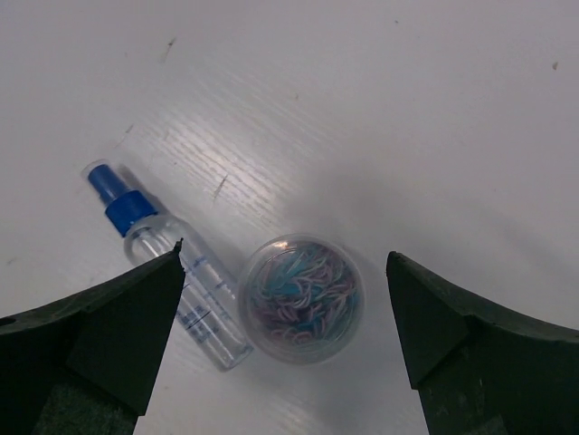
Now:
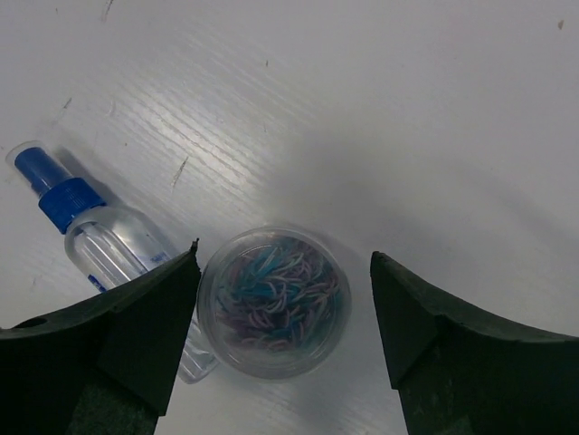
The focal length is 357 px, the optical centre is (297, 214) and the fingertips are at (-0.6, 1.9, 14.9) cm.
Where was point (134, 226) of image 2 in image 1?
[180, 232]
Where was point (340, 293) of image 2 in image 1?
[357, 294]
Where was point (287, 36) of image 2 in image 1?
[314, 74]
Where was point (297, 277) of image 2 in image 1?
[320, 279]
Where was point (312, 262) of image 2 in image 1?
[333, 266]
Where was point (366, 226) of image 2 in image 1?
[381, 239]
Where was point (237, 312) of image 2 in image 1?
[267, 307]
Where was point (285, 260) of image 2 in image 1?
[310, 264]
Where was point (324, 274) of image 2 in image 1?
[343, 276]
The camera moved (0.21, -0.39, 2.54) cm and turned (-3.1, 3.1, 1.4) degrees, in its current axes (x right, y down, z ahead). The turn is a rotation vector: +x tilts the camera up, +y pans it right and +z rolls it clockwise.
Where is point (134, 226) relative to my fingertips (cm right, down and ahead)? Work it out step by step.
In image 1: (180, 232)
Lens distortion: small
Corrected for the turn = (180, 232) rotated by (3.1, -3.1, -1.4) degrees = (159, 216)
Parallax in x = 159 - 134 = 25 px
Pixels from centre = 159 - 297 = -138 px
Depth = (focal length · move right - pixels from centre · move ahead) / parallax = (357 · 0.21 - (-138) · 2.54) / 25 = (74.97 - (-350.52)) / 25 = 425.49 / 25 = 17.0 cm
Right of the camera = (x - centre x) · depth / focal length = (134 - 297) · 17.0 / 357 = -7.8 cm
Down from the camera = (y - centre y) · depth / focal length = (226 - 214) · 17.0 / 357 = 0.6 cm
From the fingertips = (right, down, depth) - fingertips = (-7.8, 0.6, 17.0) - (-0.6, 1.9, 14.9) = (-7.2, -1.3, 2.1) cm
If I closed now, would that point be between the fingertips? no
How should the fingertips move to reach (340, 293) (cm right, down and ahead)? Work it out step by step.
In image 1: (357, 294)
Lens distortion: small
Corrected for the turn = (357, 294) rotated by (3.1, -3.1, -1.4) degrees = (338, 272)
Parallax in y = 272 - 293 = -21 px
Pixels from centre = 272 - 214 = 58 px
Depth = (focal length · move down - pixels from centre · move ahead) / parallax = (357 · (-0.39) - 58 · 2.54) / (-21) = (-139.23 - 147.32) / (-21) = -286.55 / (-21) = 13.6 cm
Right of the camera = (x - centre x) · depth / focal length = (340 - 297) · 13.6 / 357 = 1.6 cm
Down from the camera = (y - centre y) · depth / focal length = (293 - 214) · 13.6 / 357 = 3.0 cm
From the fingertips = (right, down, depth) - fingertips = (1.6, 3.0, 13.6) - (-0.6, 1.9, 14.9) = (2.2, 1.1, -1.3) cm
If I closed now, would that point be between the fingertips? maybe
